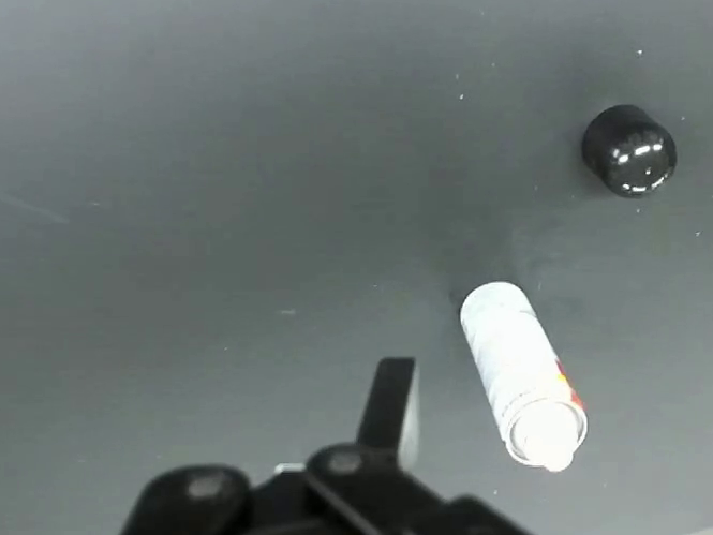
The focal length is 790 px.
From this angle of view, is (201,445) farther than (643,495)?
No

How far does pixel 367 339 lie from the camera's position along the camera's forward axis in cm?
58.9

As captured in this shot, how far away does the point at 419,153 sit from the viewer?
0.523 m

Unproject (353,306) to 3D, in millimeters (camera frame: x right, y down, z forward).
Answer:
(-1, 28, 574)

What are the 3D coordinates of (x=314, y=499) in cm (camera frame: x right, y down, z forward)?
(-0.6, 3.3, 11.5)

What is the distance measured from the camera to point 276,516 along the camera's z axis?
115 mm

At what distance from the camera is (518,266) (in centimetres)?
56.9

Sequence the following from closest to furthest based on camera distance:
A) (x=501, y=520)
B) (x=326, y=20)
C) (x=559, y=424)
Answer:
(x=501, y=520) < (x=559, y=424) < (x=326, y=20)

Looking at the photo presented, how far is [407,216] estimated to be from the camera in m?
0.543

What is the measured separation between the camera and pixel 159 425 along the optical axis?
0.610 meters

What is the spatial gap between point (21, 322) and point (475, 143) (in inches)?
12.68

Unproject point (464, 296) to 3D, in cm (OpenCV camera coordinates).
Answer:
(8.0, 2.1, 57.8)

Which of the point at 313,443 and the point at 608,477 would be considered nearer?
the point at 313,443

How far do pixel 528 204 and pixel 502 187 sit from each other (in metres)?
0.024

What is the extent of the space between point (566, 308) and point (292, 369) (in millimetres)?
213

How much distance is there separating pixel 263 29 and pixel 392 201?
13.4cm

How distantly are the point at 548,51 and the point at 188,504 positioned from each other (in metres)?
0.447

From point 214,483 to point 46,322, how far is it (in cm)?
48.7

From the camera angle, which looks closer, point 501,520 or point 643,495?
point 501,520

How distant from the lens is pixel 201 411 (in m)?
0.608

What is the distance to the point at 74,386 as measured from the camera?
0.588 meters

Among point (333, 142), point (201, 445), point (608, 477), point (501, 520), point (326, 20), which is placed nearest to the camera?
point (501, 520)

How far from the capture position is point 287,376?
1.967 feet
